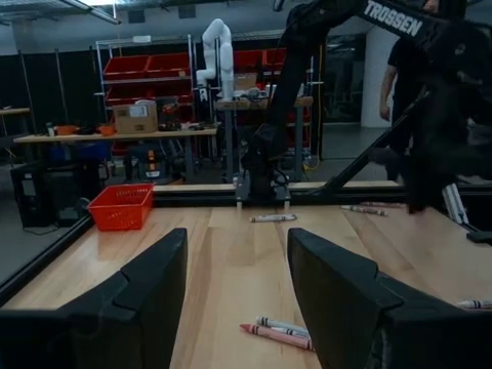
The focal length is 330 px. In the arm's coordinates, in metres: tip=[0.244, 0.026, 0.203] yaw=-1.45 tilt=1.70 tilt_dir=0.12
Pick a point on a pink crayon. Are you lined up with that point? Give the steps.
Pink crayon: pixel (301, 342)
Spot straight below the gripper: below the picture
Offset right in the picture: about 0.069 m
Offset up in the picture: about 0.202 m
Picture right, in the arm's axes = (cos(yaw), sin(yaw)) = (cos(-1.45), sin(-1.45)) = (0.121, -0.993)
Picture up, in the arm's axes = (-sin(yaw), cos(yaw)) = (0.993, 0.121)
Move = offset right * picture right + offset up * picture up = 0.069 * (0.121, -0.993) + 0.202 * (0.993, 0.121) = (0.209, -0.044) m
New position = tip + move = (0.244, 0.026) + (0.209, -0.044) = (0.453, -0.018) m
Length of the move = sqrt(0.209^2 + (-0.044)^2) = 0.214 m
Lined up (within 0.02 m)? 0.214 >= 0.02, so no
